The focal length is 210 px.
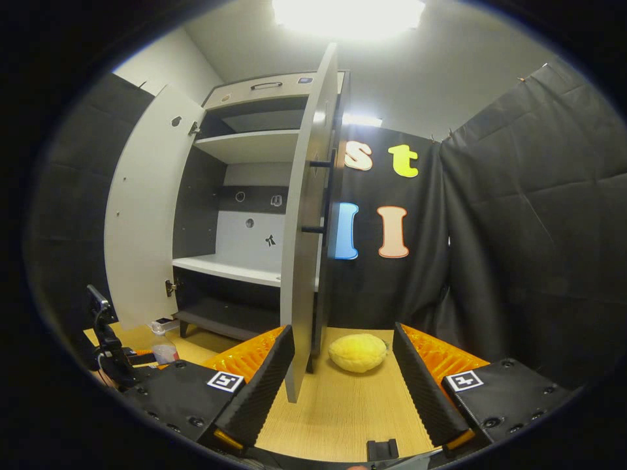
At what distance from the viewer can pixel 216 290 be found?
2.801ft

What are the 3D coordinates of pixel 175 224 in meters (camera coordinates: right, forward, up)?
(-0.483, 0.603, 0.044)

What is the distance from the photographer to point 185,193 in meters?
0.625

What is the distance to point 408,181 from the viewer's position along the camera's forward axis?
3.462 ft

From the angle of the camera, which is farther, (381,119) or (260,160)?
(381,119)

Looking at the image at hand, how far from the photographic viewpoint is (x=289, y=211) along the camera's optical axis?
25.0cm

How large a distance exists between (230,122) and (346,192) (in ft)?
2.239

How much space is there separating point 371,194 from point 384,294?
1.975 ft

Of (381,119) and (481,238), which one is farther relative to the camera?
(381,119)

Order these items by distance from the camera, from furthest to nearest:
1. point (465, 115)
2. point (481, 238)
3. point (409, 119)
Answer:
point (409, 119)
point (465, 115)
point (481, 238)

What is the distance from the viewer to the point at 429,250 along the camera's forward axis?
98.1 centimetres

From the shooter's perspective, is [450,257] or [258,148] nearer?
[258,148]

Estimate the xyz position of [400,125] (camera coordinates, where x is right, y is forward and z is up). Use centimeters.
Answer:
(101.4, 207.7, 156.3)

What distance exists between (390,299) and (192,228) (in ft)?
3.320

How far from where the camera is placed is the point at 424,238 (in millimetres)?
996

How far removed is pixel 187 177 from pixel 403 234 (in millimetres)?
1037

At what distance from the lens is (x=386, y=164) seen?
1065 mm

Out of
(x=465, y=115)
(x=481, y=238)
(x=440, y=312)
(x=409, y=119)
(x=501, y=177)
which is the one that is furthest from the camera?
(x=409, y=119)

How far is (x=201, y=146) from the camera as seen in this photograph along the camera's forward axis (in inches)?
24.64

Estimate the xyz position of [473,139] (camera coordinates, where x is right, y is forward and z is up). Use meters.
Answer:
(0.801, 0.723, 0.582)

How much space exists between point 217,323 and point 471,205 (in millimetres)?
1219

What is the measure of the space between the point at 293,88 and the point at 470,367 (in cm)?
80.4

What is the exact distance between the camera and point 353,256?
0.947 metres
